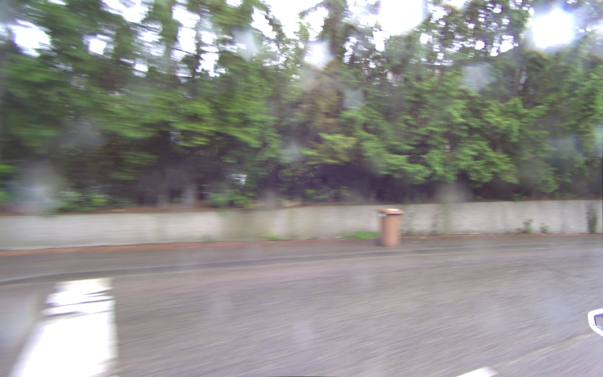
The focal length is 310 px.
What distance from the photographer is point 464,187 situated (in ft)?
39.0

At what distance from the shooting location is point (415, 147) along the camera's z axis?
960 cm

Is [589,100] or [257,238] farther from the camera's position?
[589,100]

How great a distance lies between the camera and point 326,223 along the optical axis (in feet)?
29.4

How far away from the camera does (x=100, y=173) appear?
22.1 feet

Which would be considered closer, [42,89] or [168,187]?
[42,89]

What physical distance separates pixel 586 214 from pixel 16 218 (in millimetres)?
18906

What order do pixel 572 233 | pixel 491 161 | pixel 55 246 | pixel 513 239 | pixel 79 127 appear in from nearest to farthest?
pixel 55 246 < pixel 79 127 < pixel 513 239 < pixel 491 161 < pixel 572 233

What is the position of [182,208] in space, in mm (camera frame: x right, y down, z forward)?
(-3003, 424, 7635)

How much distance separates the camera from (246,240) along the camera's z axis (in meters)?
7.93

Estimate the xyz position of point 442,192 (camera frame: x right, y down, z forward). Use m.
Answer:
(5.15, 0.05, 11.49)

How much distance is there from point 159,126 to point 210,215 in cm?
227

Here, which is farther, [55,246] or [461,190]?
[461,190]

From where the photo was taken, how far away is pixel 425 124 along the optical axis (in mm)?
8804

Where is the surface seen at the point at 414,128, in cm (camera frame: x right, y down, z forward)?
(319, -174, 895)

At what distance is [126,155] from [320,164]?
531cm

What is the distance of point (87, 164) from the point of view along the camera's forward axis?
6.63 meters

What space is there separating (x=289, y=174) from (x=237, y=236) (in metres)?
2.10

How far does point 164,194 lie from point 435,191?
8912mm

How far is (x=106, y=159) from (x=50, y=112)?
1336 millimetres

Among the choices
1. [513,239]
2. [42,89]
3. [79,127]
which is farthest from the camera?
[513,239]

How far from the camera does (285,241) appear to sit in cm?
819

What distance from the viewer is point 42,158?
623cm
